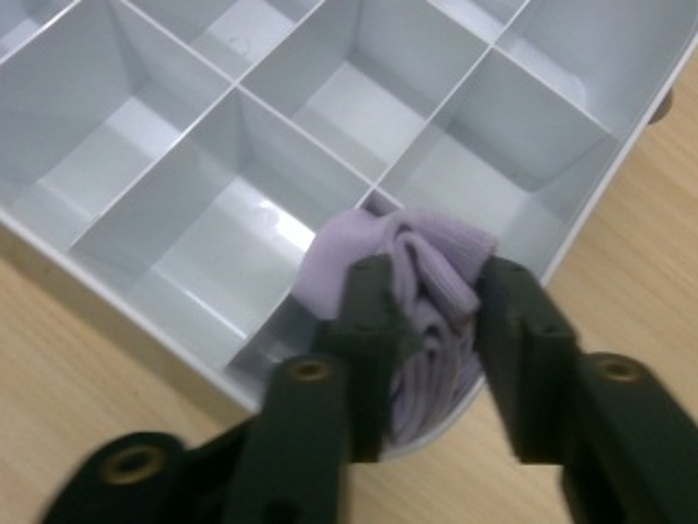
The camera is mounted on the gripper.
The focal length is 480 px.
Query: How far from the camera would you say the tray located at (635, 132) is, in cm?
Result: 15.3 cm
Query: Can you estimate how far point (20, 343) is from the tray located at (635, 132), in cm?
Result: 24.6 cm
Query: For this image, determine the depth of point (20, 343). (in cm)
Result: 20.2 cm
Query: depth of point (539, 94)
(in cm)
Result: 18.3 cm
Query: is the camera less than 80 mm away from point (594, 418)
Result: yes
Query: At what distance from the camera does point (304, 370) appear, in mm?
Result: 72 mm
